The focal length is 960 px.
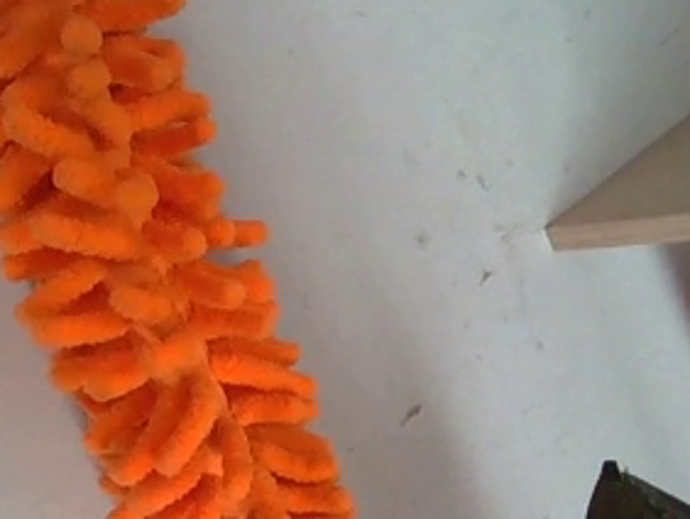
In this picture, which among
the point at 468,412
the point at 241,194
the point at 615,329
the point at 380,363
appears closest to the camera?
the point at 241,194

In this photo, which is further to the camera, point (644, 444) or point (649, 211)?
point (644, 444)

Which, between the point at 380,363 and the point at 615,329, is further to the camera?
the point at 615,329

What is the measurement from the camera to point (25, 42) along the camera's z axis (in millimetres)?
202

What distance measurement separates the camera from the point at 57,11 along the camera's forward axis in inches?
8.01

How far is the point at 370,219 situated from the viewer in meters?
0.342

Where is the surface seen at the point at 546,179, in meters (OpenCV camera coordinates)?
(0.080, -0.031, 0.396)

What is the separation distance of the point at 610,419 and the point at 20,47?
0.301m

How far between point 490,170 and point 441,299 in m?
0.055

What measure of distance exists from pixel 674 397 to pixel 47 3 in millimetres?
339

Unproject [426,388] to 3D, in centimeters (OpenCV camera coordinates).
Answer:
(3.0, 4.8, 35.4)

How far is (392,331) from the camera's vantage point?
1.133 feet

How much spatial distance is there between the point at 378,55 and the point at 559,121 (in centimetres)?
9.4

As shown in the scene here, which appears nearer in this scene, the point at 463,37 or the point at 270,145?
the point at 270,145

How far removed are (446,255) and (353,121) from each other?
6.2cm

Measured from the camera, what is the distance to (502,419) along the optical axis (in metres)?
0.376

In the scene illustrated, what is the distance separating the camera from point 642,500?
4.99 inches

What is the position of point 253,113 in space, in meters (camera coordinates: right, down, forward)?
(-0.030, -0.046, 0.316)

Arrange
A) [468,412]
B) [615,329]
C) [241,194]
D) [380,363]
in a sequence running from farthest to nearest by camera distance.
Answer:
[615,329], [468,412], [380,363], [241,194]

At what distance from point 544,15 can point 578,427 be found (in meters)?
0.167

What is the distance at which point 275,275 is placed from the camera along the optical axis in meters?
0.317

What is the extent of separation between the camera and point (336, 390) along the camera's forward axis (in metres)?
0.329

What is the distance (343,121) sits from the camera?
0.337m
